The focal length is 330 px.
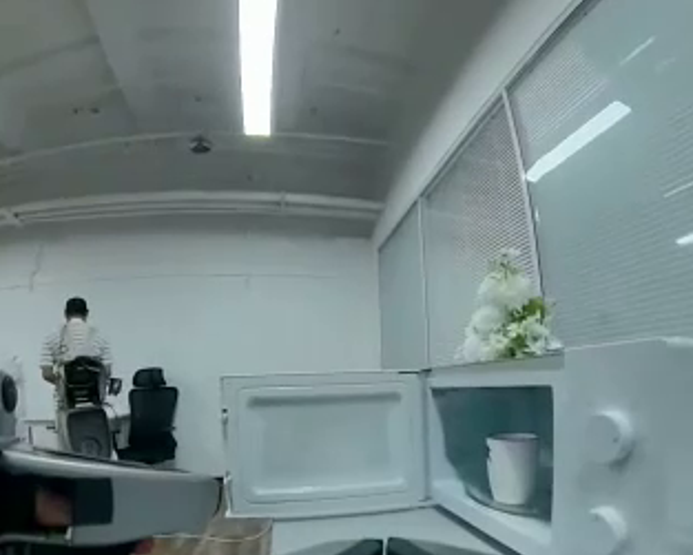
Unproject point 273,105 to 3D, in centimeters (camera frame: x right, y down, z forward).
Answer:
(-50.8, -121.0, 234.1)

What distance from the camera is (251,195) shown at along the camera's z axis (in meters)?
3.222

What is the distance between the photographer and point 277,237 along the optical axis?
3613 millimetres

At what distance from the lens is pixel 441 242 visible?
6.993ft

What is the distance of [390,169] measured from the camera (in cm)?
321.5

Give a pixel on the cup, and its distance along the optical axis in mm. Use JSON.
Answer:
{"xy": [514, 467], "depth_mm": 355}

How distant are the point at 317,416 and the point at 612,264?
997 millimetres

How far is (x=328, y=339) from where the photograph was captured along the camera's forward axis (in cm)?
325.5

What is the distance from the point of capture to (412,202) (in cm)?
263.7

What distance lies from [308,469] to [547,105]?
5.147ft

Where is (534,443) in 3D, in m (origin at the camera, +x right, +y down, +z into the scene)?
(0.250, 0.208, 0.360)

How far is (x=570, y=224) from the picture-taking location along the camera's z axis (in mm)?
1089

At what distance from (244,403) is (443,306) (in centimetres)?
169.4

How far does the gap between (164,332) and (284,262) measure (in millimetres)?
1382

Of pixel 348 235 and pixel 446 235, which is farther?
pixel 348 235

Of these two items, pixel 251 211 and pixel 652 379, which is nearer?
pixel 652 379

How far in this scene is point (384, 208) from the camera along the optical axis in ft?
11.088

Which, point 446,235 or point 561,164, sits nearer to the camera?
point 561,164
